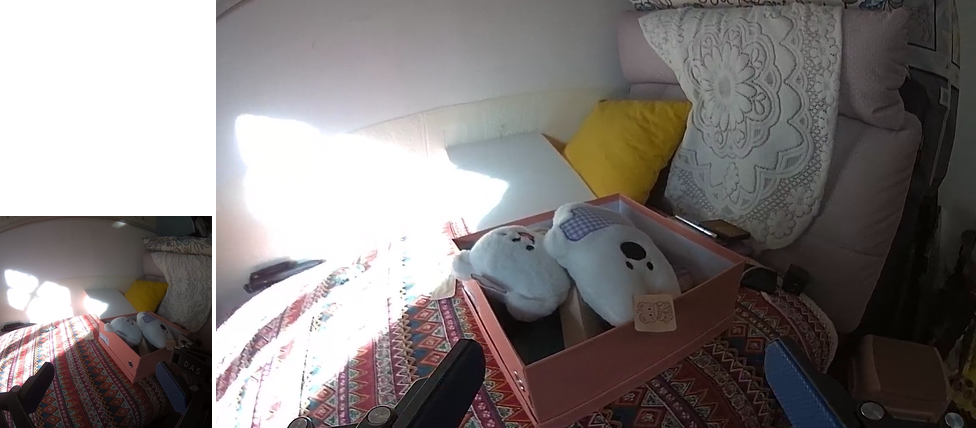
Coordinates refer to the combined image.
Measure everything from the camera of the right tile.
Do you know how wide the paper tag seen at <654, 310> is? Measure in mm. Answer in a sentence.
For the paper tag seen at <654, 310>, the width is 51 mm.
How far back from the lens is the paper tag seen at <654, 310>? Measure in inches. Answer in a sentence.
Measured from the camera, the paper tag seen at <654, 310> is 17.2 in away.
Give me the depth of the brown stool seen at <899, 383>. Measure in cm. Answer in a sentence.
The distance between the lens and the brown stool seen at <899, 383> is 66.1 cm.
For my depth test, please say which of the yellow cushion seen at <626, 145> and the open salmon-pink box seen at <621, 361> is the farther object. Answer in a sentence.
Of the yellow cushion seen at <626, 145> and the open salmon-pink box seen at <621, 361>, the camera is farther from the yellow cushion.
